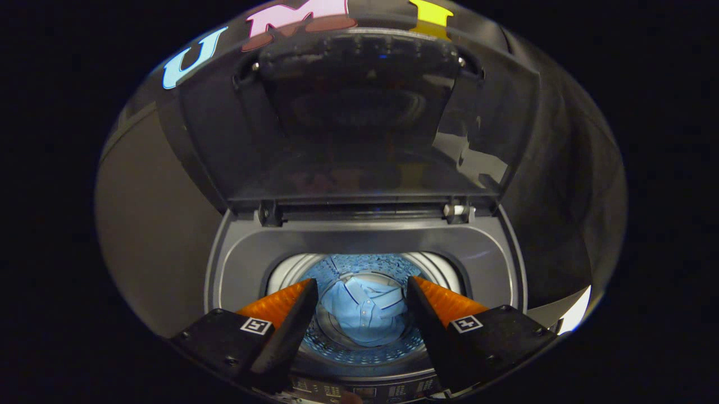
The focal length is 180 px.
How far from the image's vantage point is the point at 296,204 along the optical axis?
0.209 m

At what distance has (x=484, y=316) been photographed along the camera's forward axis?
0.215 feet

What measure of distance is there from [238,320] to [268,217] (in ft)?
0.480

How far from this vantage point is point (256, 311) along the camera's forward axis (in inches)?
3.30

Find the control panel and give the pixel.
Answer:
[359,390]

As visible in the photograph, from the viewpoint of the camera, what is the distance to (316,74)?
10.4cm

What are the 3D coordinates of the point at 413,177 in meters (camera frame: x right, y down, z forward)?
(0.054, -0.040, 0.189)

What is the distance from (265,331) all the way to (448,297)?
0.381ft

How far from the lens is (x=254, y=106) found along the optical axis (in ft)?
0.392

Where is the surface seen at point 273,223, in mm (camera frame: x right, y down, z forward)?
(-99, 18, 188)

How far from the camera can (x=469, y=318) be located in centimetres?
6.8

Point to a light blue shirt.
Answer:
[365,311]

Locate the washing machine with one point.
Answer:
(365, 240)

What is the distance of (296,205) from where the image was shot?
209mm

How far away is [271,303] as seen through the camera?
3.86 inches
